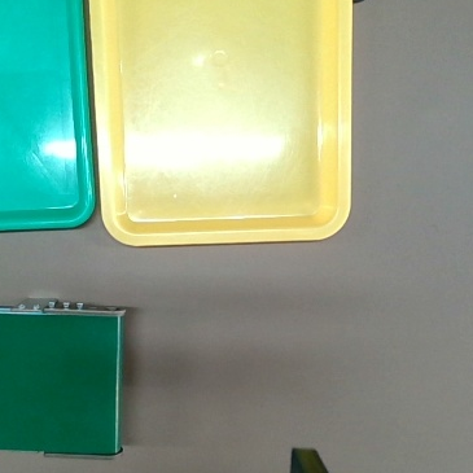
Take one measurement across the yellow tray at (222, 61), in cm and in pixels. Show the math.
Actual size ~ 26.6 cm
Opposite edges: (95, 104), (350, 104)
Apparent size = 350 - 95 = 255 px
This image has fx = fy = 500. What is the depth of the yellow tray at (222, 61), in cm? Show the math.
Depth = focal length * actual size / apparent size = 500 * 26.6 / 255 = 52.2 cm
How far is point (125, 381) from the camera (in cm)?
58.9
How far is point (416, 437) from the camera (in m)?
0.596
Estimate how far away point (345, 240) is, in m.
0.563
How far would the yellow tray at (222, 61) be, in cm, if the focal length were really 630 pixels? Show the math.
Depth = focal length * actual size / apparent size = 630 * 26.6 / 255 = 65.7 cm
